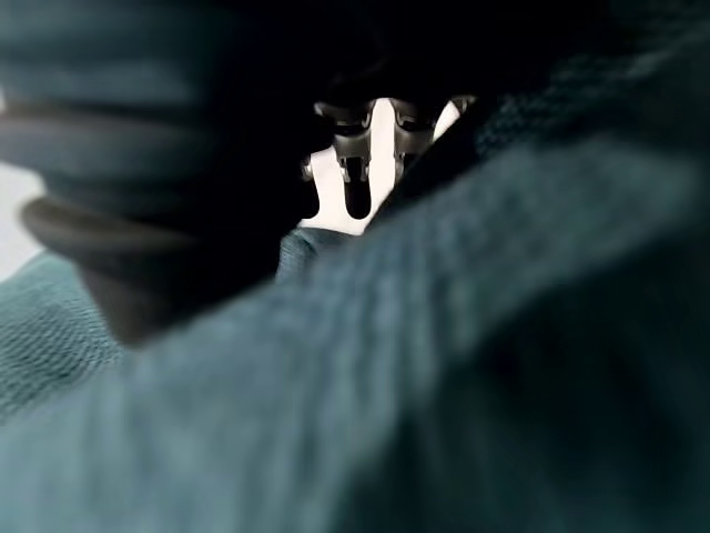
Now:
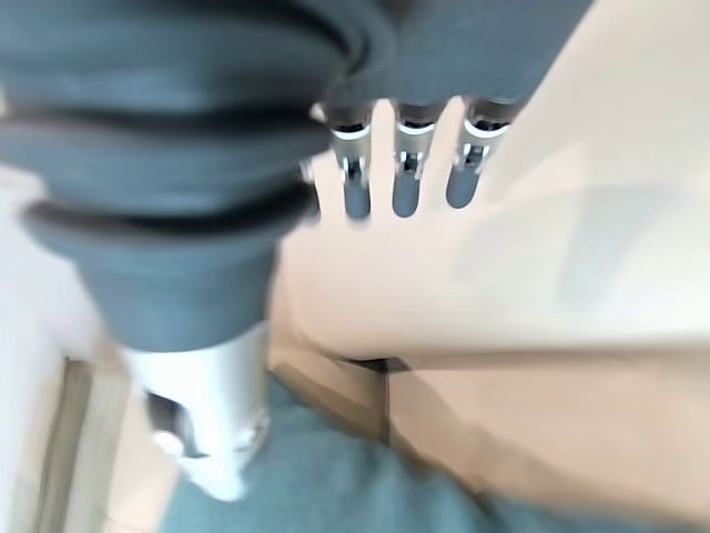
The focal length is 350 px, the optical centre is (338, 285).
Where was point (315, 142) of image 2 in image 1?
on the gripper
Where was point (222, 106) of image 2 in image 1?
on the gripper
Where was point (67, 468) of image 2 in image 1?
out of view
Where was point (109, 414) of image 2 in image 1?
out of view
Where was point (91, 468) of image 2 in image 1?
out of view
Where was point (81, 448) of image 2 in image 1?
out of view
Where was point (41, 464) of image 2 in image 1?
out of view
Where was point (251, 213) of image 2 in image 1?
on the gripper
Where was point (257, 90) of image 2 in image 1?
on the gripper
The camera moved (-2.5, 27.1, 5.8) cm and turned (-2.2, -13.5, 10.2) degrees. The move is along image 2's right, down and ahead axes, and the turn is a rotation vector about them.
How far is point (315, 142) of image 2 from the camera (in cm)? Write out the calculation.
Same point in image 1: it moves with the camera, so can't triangulate
Depth ≈ 5.9 cm
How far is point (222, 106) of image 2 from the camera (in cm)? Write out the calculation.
Same point in image 1: it moves with the camera, so can't triangulate
Depth ≈ 4.3 cm
